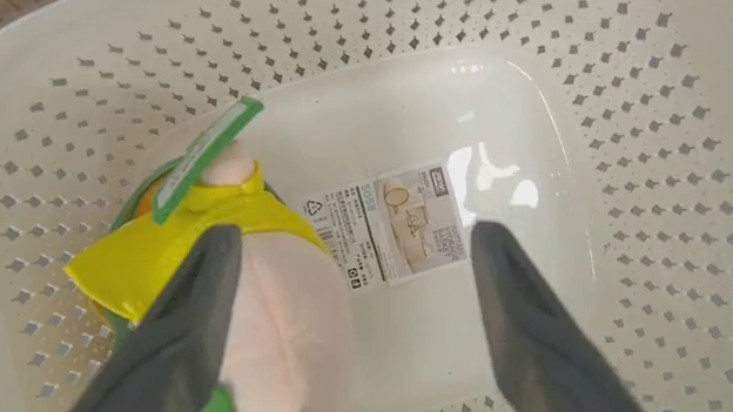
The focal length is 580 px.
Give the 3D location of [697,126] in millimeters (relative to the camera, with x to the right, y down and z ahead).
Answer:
(128, -31, 221)

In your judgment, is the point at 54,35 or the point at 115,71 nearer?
the point at 54,35

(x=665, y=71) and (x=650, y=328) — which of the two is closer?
(x=665, y=71)

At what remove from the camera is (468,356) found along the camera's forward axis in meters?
0.318

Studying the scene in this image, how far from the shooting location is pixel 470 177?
32.5 cm

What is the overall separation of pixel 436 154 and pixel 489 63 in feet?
0.189

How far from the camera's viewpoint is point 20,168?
238mm

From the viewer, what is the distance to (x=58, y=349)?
0.819 feet

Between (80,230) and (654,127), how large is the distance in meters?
0.266

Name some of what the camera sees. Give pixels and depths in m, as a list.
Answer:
- paper label (394, 224): 0.326 m
- plush toy (280, 328): 0.175 m

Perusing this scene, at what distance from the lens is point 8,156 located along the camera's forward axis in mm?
231

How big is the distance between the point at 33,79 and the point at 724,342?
0.933 ft

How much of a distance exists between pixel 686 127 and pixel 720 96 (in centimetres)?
2.3

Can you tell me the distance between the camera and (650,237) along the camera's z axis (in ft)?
0.877

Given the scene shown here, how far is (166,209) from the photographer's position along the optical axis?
0.200 meters

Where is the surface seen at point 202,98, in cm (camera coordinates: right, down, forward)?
(-8.6, -5.6, 30.1)

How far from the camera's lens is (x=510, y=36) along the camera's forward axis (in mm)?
296
